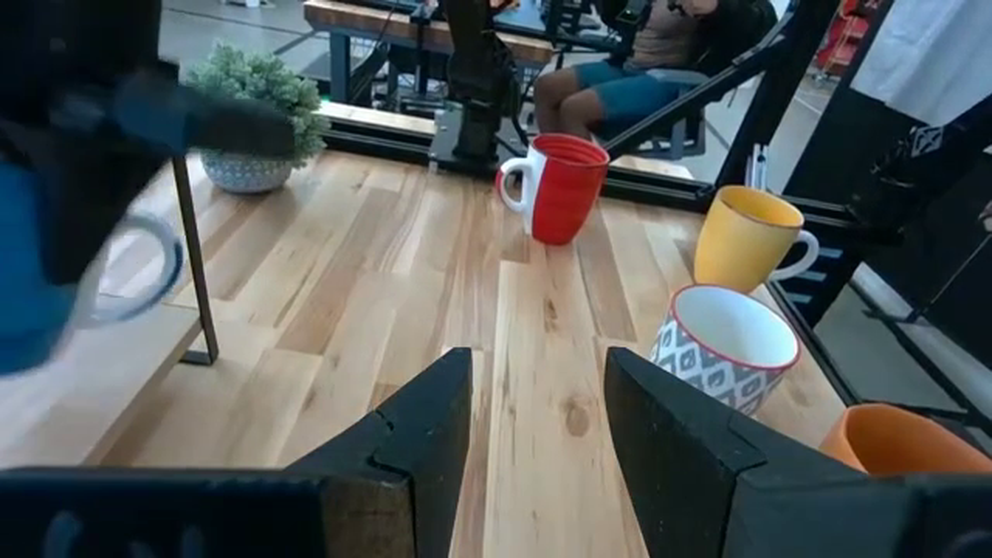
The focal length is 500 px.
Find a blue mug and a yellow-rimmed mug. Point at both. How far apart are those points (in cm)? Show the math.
Blue mug: at (47, 310), depth ≈ 21.9 cm
Yellow-rimmed mug: at (752, 227), depth ≈ 48.5 cm
Offset across the image ≈ 45.0 cm
Depth offset = 48.5 - 21.9 = 26.6 cm
Straight-line distance = sqrt(offset across the image^2 + depth offset^2) = sqrt(45.0^2 + 26.6^2) = 52.3 cm
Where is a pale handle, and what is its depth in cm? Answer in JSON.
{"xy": [808, 239], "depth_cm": 52.2}
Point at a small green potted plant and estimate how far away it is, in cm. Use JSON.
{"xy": [239, 75], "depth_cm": 48.3}
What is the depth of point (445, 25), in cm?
162.2
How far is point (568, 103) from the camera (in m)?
2.060
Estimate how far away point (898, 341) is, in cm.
223.9
